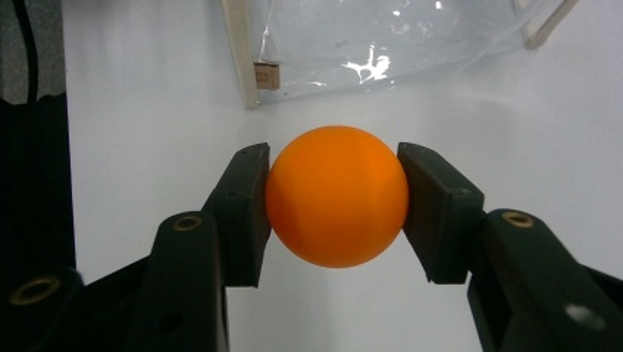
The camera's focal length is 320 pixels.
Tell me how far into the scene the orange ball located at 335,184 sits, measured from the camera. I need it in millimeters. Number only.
87
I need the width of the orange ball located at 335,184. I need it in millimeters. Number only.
41
